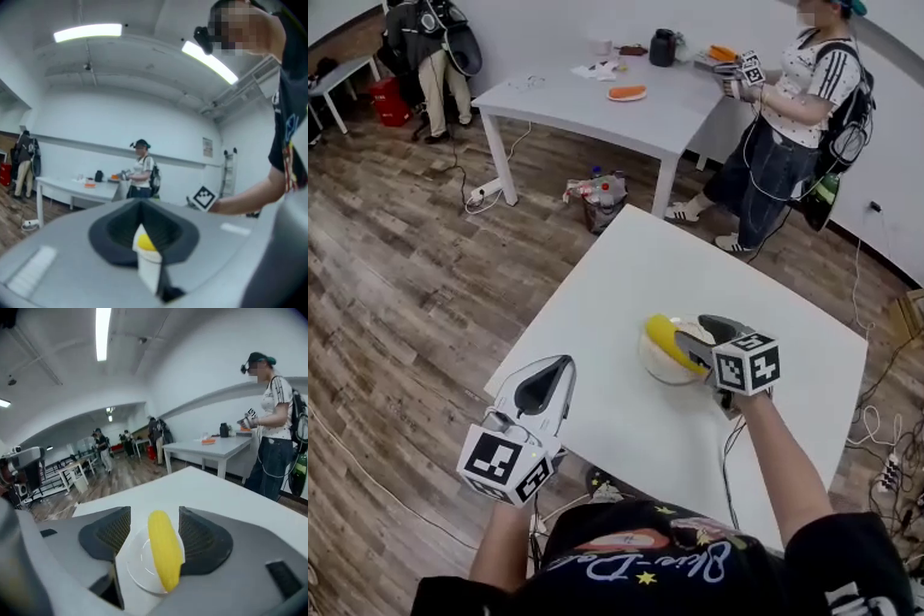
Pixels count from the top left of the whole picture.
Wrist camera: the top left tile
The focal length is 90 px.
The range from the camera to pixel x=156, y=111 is 217.2 centimeters.
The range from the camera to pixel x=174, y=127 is 227.6 centimeters.
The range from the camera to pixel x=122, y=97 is 194.5 centimeters.
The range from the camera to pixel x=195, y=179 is 234.1 centimeters.
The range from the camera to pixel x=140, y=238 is 32.1 centimeters.
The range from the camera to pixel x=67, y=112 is 145.8 centimeters.
